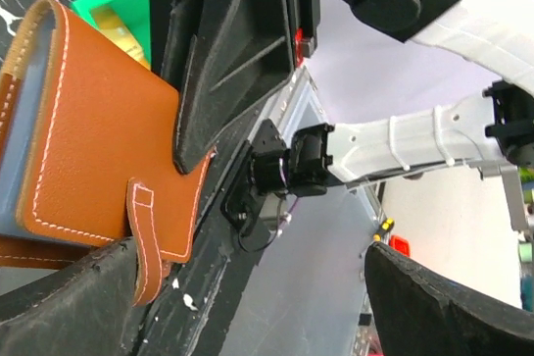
The gap between the jaw tips and the card holder @ (74,185) is about 0.060 meters.
